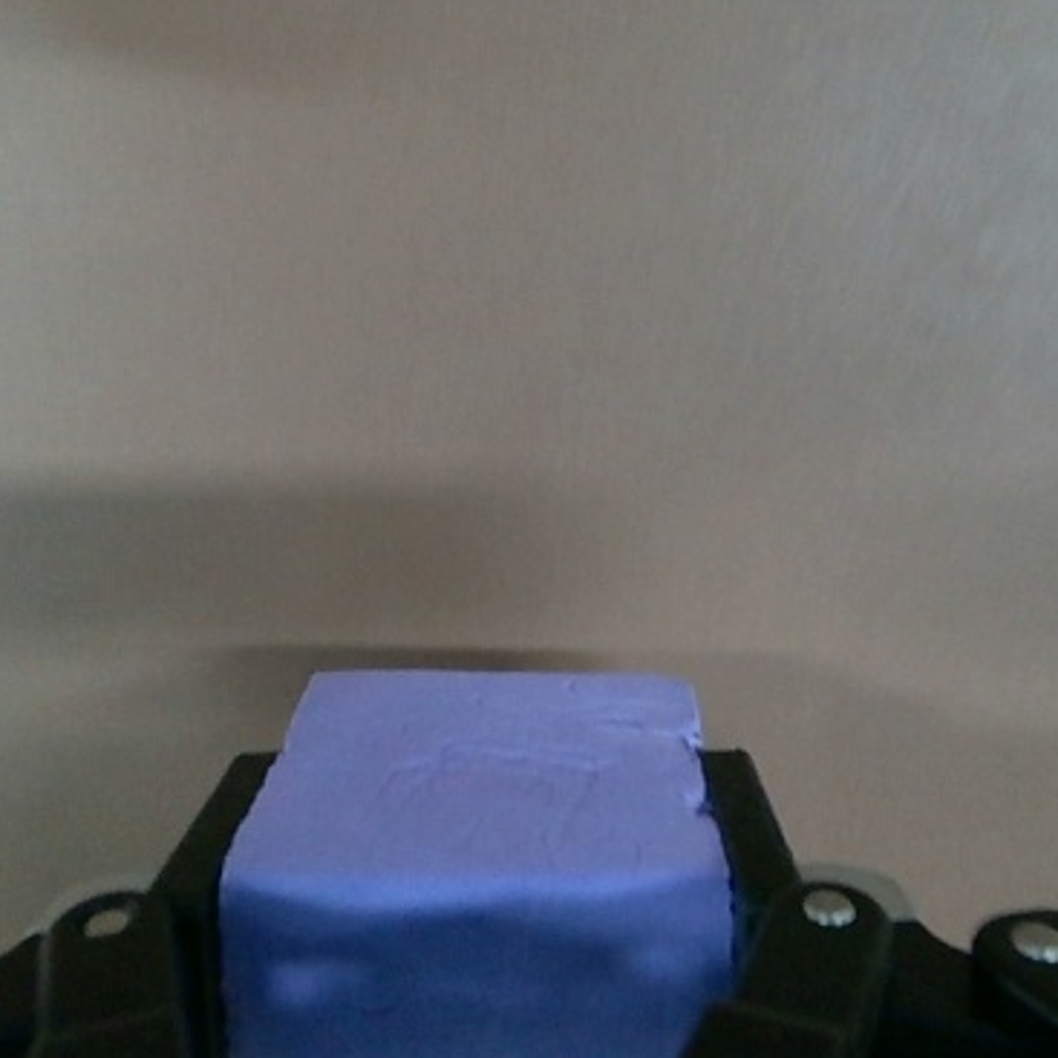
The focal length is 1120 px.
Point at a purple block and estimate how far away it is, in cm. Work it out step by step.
Position in the image: (477, 874)
Opposite edges: (223, 873), (727, 873)
Size in pixels = 727 - 223 = 504 px
Actual size ≈ 5.5 cm
Distance = focal length * actual size / size in pixels = 1120 * 5.5 / 504 = 12.2 cm
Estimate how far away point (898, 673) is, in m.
0.227
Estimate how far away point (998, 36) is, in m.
0.222
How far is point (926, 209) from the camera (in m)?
0.224
